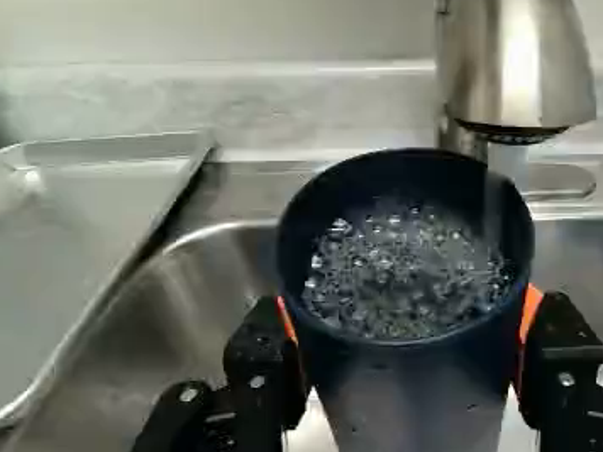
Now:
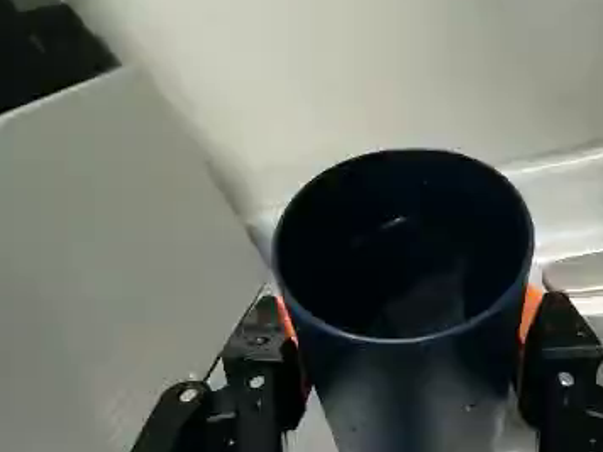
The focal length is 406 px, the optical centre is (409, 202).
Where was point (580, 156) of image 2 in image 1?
[385, 65]
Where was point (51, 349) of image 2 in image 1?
out of view
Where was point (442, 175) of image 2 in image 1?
moved
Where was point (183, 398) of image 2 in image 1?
on the gripper
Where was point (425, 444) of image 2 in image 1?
moved
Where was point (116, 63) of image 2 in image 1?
out of view
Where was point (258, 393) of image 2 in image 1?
on the gripper
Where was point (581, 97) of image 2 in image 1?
out of view
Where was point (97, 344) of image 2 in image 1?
out of view
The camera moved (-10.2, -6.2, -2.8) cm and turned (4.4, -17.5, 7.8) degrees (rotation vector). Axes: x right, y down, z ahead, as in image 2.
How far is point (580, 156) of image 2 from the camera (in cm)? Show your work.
Same point in image 1: (385, 65)
Lens distortion: small
Corrected for the turn = (385, 65) rotated by (-4.4, 17.5, -7.8) degrees = (493, 92)
Shift in x = 493 − 580 = -87 px
Pixels from centre = 493 − 409 = 84 px
Depth = (focal length × move right − pixels from centre × move ahead) / shift = (406 × (-10.2) − 84 × (-2.8)) / (-87) = (-4141.2 − (-235.2)) / (-87) = -3906 / (-87) = 44.9 cm
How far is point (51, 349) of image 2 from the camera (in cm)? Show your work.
Same point in image 1: out of view, so can't triangulate
Depth by eye ≈ 29.7 cm
